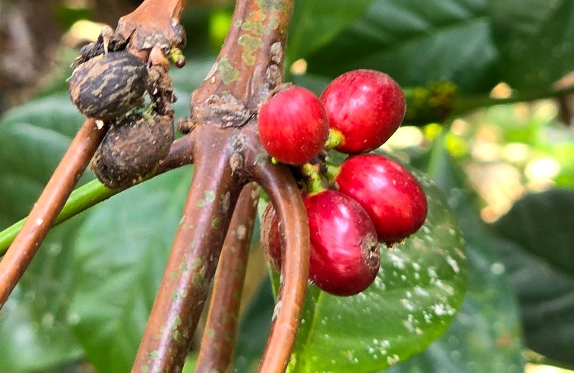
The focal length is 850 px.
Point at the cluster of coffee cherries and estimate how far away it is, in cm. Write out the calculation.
Pixel: (347, 186)
Endpoints: (335, 80), (353, 293)
Apparent size = sqrt((353 - 335)**2 + (293 - 80)**2) = 214 px
Real size ~ 3.4 cm
Depth = focal length * real size / apparent size = 850 * 3.4 / 214 = 13.5 cm
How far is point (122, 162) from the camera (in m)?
0.125
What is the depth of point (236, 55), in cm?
14.7
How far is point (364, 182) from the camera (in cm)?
13.5
